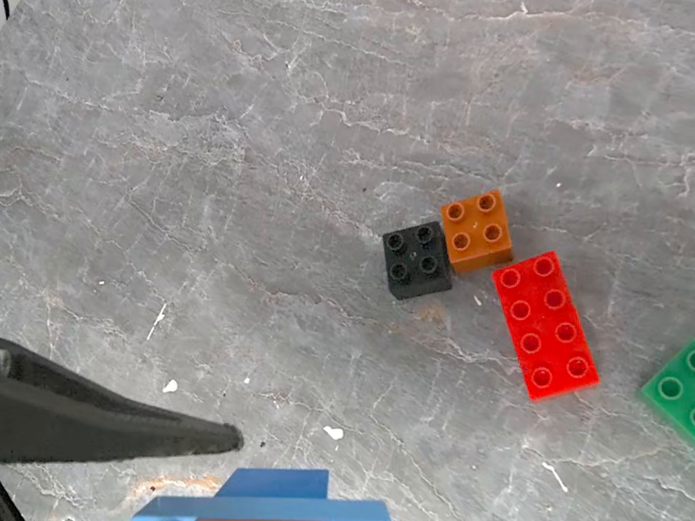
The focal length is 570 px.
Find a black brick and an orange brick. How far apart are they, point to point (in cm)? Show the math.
Black brick: pixel (417, 258), depth: about 30.9 cm
Orange brick: pixel (476, 230), depth: about 30.1 cm
Offset across the image: about 3.2 cm
Depth offset = 30.9 - 30.1 = 0.8 cm
Straight-line distance = sqrt(offset across the image^2 + depth offset^2) = sqrt(3.2^2 + 0.8^2) = 3.3 cm
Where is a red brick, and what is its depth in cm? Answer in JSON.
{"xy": [546, 325], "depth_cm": 27.7}
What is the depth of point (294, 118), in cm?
38.2
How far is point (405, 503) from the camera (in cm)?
30.3
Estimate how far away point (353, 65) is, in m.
0.374
